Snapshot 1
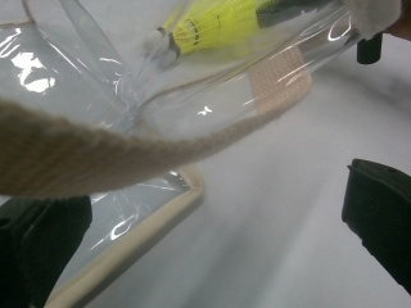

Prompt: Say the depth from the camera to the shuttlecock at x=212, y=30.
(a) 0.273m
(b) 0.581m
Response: (a)

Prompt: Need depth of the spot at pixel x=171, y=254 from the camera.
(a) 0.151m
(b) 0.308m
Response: (a)

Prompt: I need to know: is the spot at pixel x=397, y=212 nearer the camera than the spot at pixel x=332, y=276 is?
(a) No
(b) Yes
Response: (b)

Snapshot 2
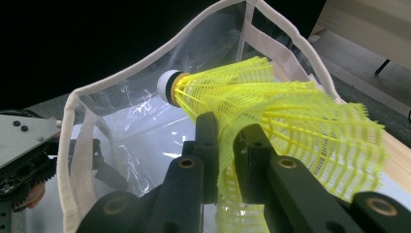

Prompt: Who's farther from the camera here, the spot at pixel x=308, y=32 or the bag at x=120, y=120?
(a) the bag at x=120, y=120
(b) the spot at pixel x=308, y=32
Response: (b)

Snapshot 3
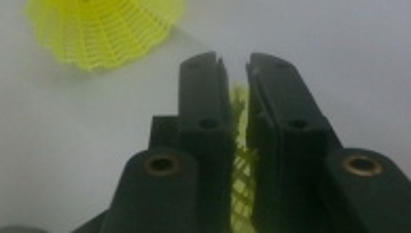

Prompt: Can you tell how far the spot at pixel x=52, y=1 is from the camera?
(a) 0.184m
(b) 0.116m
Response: (a)

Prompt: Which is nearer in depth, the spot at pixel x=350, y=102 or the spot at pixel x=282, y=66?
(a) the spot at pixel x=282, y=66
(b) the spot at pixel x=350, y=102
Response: (a)

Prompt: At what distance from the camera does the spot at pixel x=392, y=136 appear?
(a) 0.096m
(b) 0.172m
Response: (b)

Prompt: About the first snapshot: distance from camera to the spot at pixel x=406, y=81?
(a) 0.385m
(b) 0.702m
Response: (a)

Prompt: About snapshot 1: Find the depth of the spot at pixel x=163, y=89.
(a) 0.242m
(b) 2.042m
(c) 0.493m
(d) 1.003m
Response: (a)

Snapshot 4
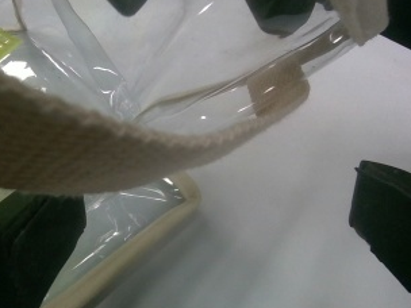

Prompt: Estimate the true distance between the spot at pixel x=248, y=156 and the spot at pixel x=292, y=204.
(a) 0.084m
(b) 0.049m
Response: (b)

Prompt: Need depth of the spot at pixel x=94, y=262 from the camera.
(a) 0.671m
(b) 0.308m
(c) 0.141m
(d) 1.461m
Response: (c)

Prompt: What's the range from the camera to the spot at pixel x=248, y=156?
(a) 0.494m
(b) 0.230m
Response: (b)

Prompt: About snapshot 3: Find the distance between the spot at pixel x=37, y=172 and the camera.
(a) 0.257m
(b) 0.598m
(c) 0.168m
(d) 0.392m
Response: (c)

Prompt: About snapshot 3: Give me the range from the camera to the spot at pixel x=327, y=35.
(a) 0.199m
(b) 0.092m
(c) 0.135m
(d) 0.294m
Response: (a)

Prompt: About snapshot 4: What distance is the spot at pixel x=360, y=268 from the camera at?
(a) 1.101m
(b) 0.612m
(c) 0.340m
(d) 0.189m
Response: (d)

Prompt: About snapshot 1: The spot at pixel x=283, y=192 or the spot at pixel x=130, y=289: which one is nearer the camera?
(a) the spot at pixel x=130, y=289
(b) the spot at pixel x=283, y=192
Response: (a)

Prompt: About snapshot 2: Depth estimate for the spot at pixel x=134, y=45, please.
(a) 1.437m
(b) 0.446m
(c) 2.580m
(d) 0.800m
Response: (d)

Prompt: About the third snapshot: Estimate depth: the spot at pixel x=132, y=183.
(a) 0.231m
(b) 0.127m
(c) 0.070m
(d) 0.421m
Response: (c)

